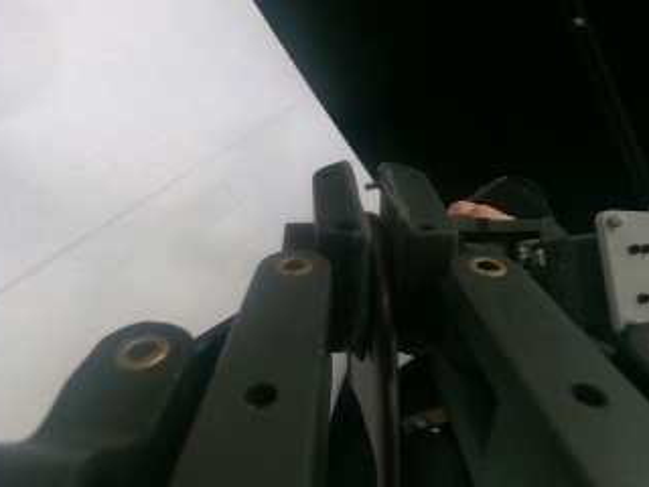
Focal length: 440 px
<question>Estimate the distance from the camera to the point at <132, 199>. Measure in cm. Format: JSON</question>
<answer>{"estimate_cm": 26.5}</answer>
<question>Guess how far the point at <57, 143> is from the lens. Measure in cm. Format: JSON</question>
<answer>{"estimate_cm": 24.1}</answer>
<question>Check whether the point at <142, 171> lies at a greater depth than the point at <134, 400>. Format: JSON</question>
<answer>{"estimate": true}</answer>
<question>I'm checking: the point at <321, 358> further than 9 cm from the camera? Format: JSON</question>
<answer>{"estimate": false}</answer>
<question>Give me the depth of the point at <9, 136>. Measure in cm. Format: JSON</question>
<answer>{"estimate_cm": 22.1}</answer>
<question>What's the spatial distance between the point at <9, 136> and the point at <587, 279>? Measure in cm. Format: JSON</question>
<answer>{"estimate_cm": 29.3}</answer>
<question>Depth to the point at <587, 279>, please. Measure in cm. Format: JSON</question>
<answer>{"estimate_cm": 21.1}</answer>
